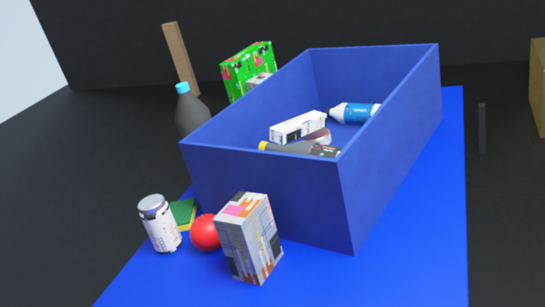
- nearest to cam (the sponge at (183, 212)|the bottle at (352, 112)): the sponge
- nearest to cam (the surface at (97, 264)|the surface at (352, 86)): the surface at (352, 86)
- nearest to cam (the surface at (162, 236)|the surface at (369, 80)): the surface at (162, 236)
